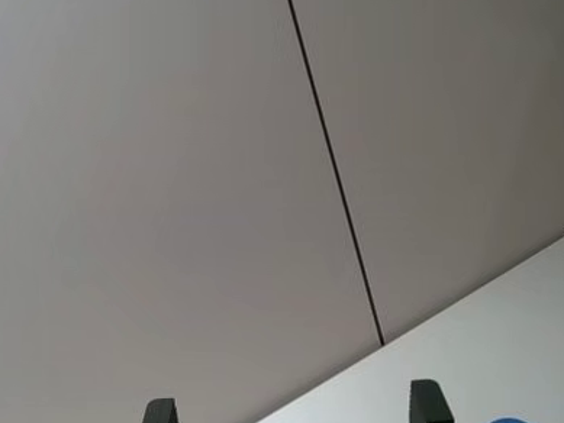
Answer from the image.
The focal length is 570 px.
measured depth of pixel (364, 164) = 57 cm
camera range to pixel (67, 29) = 43 cm
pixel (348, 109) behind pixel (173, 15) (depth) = 9 cm
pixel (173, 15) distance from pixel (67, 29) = 8 cm
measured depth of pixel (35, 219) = 43 cm
